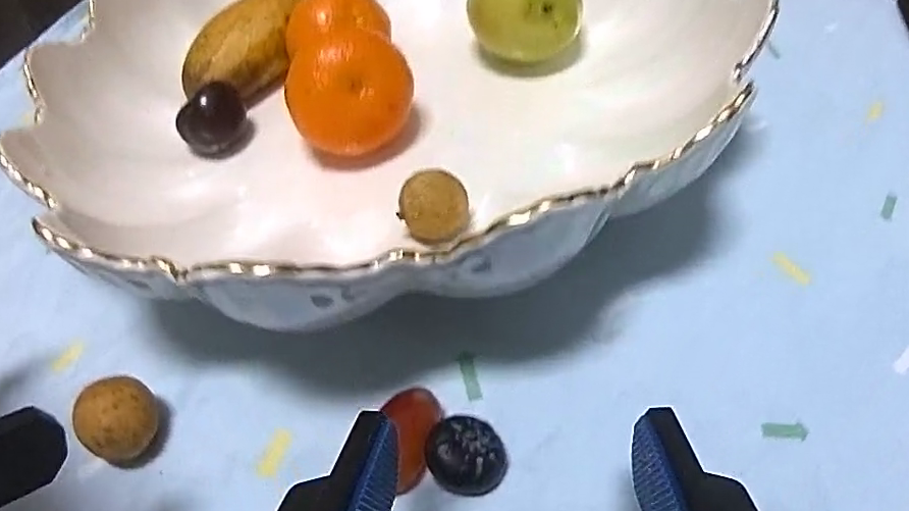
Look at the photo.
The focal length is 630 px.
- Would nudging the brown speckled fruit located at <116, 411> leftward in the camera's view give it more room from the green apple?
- Yes.
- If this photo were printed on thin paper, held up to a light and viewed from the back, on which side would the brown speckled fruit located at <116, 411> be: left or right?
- Right.
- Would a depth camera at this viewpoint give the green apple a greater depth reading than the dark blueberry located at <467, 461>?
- Yes.
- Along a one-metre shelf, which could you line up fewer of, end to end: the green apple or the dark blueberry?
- The green apple.
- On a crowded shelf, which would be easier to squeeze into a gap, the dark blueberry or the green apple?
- The dark blueberry.
